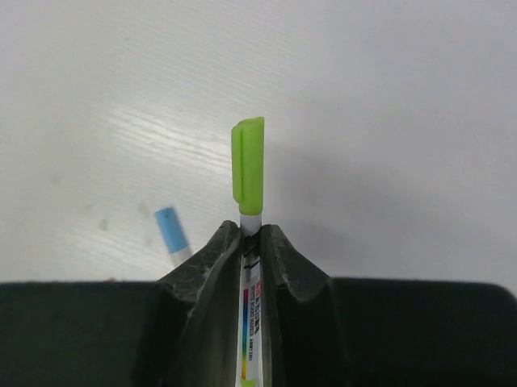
Question: With y pointing up, when moving the mouse from the light blue cap at column 170, row 225 to the lime cap at column 248, row 132, is the vertical offset positive or negative?
Answer: positive

Question: After an up-down flip of the picture, where would the lime cap at column 248, row 132 sit relative to the light blue cap at column 170, row 225: left or right?
Answer: right

Question: If you cut out the lime cap at column 248, row 132 and the light blue cap at column 170, row 225 and pasted them in a row reversing their left-to-right order, which would be leftmost, the lime cap at column 248, row 132 or the light blue cap at column 170, row 225?
Answer: the lime cap

